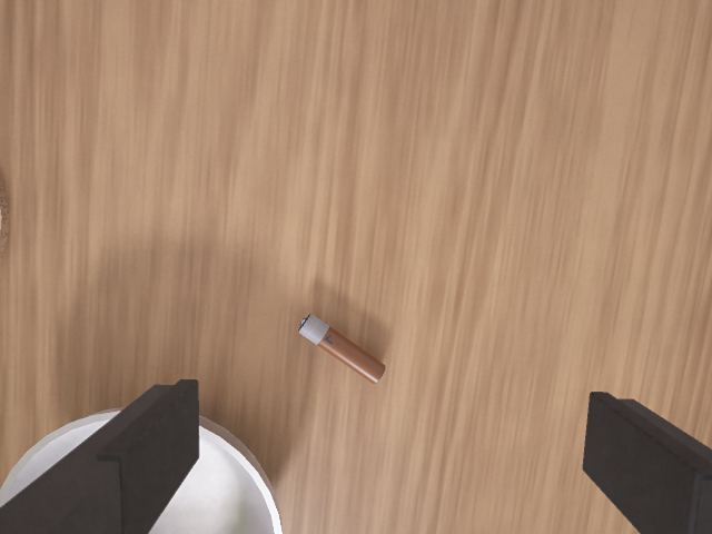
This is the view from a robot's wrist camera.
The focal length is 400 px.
How far does the camera sit from the battery at (342,348)? Answer in cm. Leave out the unit. Answer: 18.3
Determine whether point (315,214) is positioned at a distance of less than 38 centimeters from the camera. Yes or no? Answer: Yes
I'm checking: point (226,244) further than 24 centimeters from the camera? Yes or no? Answer: No
Distance of point (425,454) from the lens? Answer in cm. Leave out the unit. Answer: 20.1
How far does point (136,136) lie from the point of view of this shot? Answer in cm. Leave out the unit. Answer: 18.0
Depth of point (388,352) from the viewer? Answer in cm. Leave out the unit. Answer: 19.5
